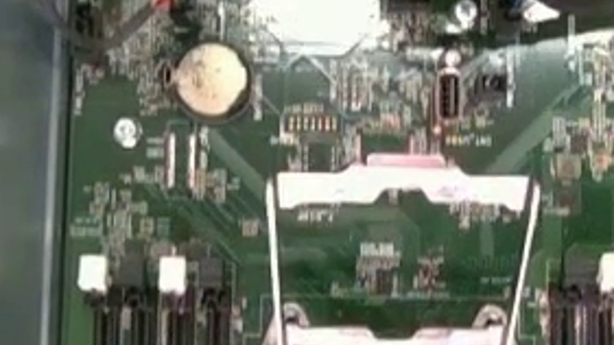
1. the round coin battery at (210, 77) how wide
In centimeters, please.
approximately 2.3 centimeters
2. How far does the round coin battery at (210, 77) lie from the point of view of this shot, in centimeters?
approximately 23.8 centimeters
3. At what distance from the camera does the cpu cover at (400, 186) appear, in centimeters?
approximately 24.2 centimeters
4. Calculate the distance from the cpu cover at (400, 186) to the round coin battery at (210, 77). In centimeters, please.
approximately 6.0 centimeters
